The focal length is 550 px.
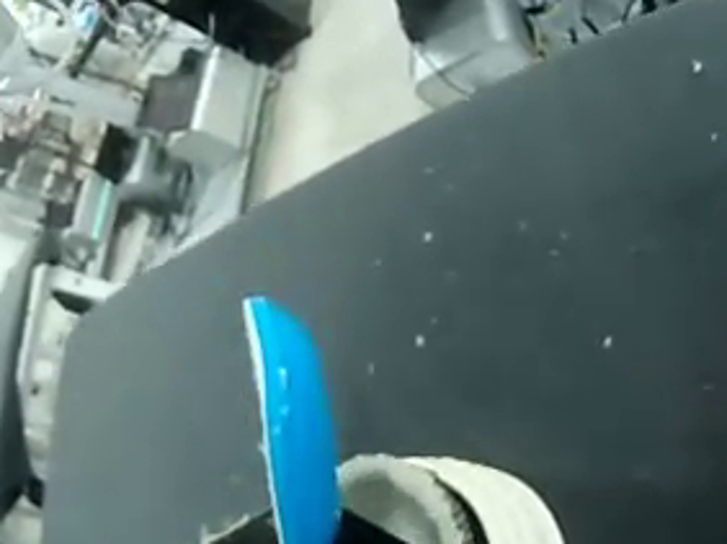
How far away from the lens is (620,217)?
0.164m

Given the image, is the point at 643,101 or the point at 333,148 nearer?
the point at 643,101

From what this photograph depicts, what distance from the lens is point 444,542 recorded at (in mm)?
116

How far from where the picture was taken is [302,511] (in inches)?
3.51

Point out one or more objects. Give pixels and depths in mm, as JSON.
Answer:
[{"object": "insole", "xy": [284, 439], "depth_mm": 92}]

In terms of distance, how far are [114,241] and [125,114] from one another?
1.269 metres

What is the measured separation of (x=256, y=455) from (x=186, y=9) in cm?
204.8

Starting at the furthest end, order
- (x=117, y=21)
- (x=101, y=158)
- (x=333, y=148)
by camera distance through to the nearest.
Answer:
1. (x=101, y=158)
2. (x=117, y=21)
3. (x=333, y=148)

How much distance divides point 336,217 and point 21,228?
13.867 feet

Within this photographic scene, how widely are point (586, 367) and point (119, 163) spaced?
2.446m

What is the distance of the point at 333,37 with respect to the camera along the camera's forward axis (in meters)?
1.878

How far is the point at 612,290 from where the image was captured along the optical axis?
0.159 meters

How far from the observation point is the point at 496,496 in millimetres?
141

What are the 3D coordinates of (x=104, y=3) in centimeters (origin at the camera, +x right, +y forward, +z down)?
(-99.6, 182.0, -110.7)

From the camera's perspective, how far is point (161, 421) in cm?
34.6

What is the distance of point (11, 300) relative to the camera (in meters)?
1.202

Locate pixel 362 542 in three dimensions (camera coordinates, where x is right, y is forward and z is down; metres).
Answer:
(0.001, 0.092, 0.050)

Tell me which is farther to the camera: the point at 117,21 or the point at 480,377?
the point at 117,21
